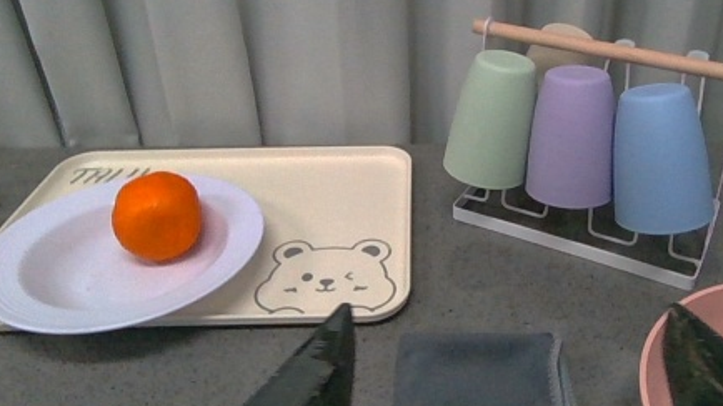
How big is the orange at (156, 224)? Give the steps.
True span ≈ 7.7 cm
Edges: (156, 172), (156, 262)
Span in the image = 262 - 172 = 90 px
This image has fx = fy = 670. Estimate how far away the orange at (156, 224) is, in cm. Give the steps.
Depth = focal length * true span / span in the image = 670 * 7.7 / 90 = 57.3 cm
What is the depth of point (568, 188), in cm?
56.1
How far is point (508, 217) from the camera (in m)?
0.64
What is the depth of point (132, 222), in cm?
54.7
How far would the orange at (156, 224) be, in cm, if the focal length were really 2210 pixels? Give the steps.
Depth = focal length * true span / span in the image = 2210 * 7.7 / 90 = 189.1 cm
